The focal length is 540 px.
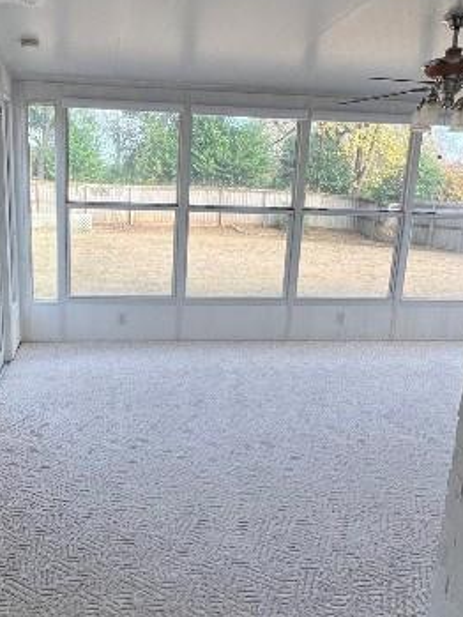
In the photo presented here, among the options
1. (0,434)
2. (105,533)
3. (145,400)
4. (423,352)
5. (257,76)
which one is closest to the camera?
(105,533)

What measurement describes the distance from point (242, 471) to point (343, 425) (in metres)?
1.06

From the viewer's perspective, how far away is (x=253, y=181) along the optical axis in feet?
19.1

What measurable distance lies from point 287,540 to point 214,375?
2.29 metres

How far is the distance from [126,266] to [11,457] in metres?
2.95

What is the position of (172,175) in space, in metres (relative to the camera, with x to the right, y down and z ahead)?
(-0.65, -1.36, 5.57)

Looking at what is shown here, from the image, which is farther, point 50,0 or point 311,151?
point 311,151

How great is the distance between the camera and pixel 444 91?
3.09 metres

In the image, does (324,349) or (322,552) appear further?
(324,349)

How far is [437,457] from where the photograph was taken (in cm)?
354

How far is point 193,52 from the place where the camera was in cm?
412

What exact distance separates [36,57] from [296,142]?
9.04 ft

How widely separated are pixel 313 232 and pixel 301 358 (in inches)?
57.7

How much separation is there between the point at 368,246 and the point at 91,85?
3.41 metres

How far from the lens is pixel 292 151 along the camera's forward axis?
19.2 ft

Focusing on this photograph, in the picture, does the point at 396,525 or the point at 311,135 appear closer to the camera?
the point at 396,525

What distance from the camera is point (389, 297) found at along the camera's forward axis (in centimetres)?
636

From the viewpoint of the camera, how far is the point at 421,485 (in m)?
3.18

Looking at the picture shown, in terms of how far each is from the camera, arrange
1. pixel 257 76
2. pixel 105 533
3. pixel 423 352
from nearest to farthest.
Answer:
pixel 105 533 < pixel 257 76 < pixel 423 352

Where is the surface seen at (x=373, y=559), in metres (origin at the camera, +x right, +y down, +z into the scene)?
(0.61, 1.12, 2.48)

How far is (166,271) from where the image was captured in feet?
19.0

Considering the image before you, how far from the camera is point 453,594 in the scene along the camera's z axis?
73.2 inches

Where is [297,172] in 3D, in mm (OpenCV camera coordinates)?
(642, -1425, 5888)
